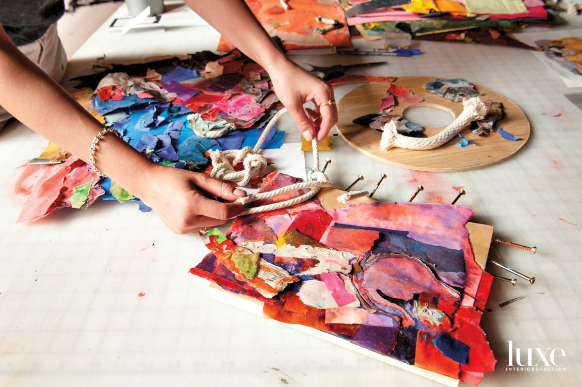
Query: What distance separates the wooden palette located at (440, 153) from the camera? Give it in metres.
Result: About 0.78 metres.
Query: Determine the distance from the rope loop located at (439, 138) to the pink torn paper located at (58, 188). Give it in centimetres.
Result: About 61 centimetres.
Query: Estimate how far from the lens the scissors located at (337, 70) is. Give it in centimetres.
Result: About 100 centimetres.
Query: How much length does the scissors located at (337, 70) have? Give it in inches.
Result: About 7 inches.
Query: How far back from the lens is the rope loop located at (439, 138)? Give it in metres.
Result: About 0.77 metres.
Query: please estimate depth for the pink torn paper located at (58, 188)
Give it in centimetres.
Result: About 75 centimetres.
